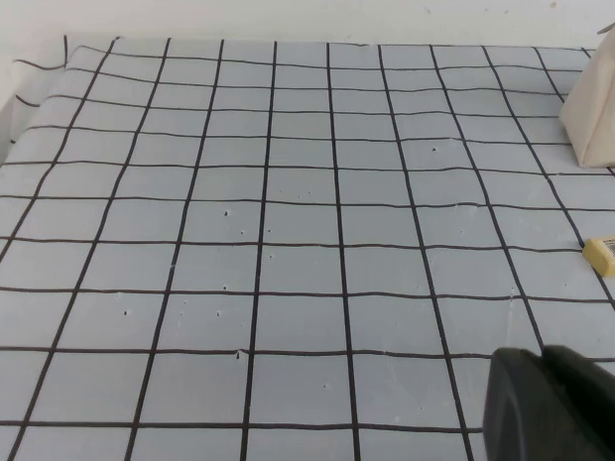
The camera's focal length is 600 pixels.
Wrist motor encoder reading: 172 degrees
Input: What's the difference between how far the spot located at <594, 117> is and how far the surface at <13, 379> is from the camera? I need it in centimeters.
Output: 14.9
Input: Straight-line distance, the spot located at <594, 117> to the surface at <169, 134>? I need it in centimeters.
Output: 36.3
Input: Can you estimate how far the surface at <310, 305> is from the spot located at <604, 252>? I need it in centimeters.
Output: 20.4
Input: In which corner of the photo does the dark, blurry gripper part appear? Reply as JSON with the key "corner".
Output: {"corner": "bottom right"}
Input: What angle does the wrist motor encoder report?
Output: 172 degrees
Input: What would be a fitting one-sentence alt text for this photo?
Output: A pale surface marked with a black grid lies mostly empty, with a few objects partly in view at its edges.
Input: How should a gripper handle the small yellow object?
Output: Grip it gently by its sides.
